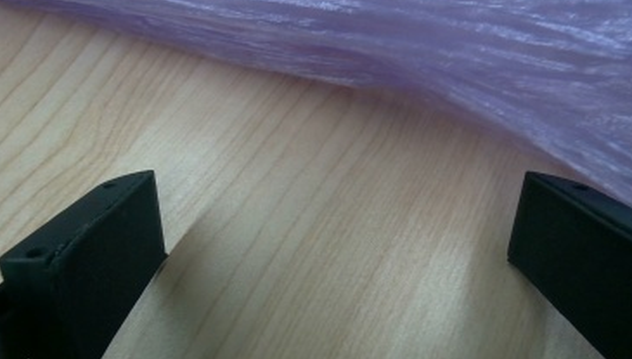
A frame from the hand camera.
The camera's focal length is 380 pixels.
If I'm looking through this camera, how far away is the bag at 459,52? Answer in a sentence. -> It's roughly 108 millimeters from the lens.
Tell me if point 103,278 is beyond 50 millimeters from the camera. Write 1 for yes and 0 for no. -> 1
how far between point 617,82 and the bag at 459,52
Tell me briefly. -> About 42 millimeters, straight-line.
What's the depth to point 205,122? Tell me briefly. -> Approximately 117 millimeters.
Point 617,82 — depth? Tell me briefly. -> 104 millimeters.
What's the distance between point 168,124 and point 103,278? Answer in a sentence. -> I'd say 63 millimeters.
the depth at point 331,137? Tell me briefly. -> Approximately 115 millimeters.
